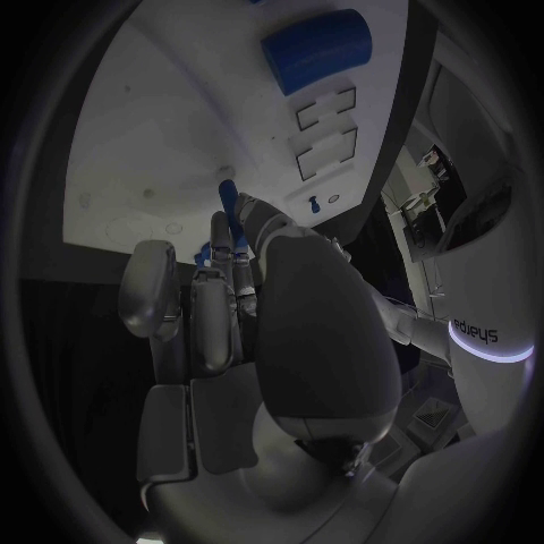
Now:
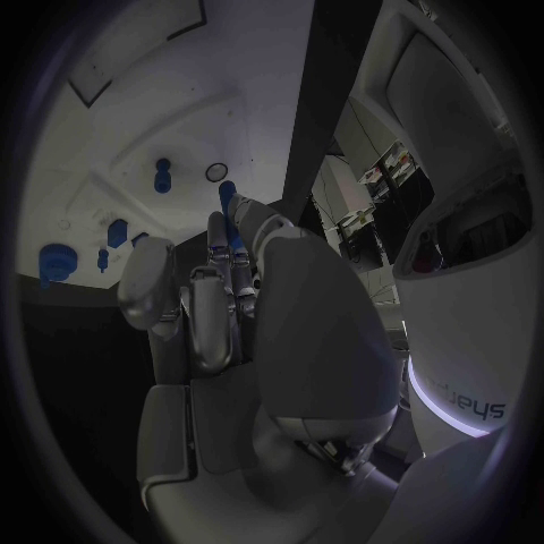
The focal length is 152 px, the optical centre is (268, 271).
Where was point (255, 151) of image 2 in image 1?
[352, 184]
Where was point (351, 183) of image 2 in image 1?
[412, 166]
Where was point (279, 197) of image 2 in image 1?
[360, 203]
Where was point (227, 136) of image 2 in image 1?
[344, 183]
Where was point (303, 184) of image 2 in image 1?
[375, 192]
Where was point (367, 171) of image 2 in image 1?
[425, 155]
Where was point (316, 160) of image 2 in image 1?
[384, 179]
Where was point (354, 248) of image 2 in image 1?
[418, 232]
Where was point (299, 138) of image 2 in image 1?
[375, 172]
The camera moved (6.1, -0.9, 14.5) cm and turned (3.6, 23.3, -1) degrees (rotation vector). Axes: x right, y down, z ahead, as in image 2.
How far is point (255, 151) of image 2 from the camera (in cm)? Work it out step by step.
In image 1: (352, 184)
Lens distortion: too large to triangulate
Depth by eye: about 13.5 cm
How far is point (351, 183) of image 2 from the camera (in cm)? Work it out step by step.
In image 1: (412, 166)
Lens distortion: too large to triangulate
Depth by eye: about 137.1 cm
